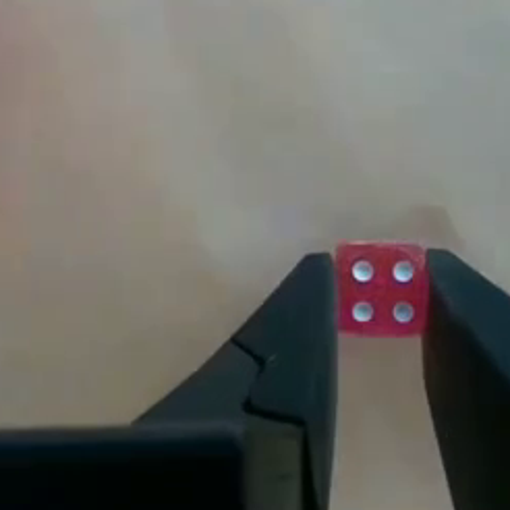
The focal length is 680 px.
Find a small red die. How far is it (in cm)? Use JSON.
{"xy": [382, 280], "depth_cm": 10.8}
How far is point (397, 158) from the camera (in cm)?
12.8
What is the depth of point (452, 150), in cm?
12.8
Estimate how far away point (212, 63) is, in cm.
13.3
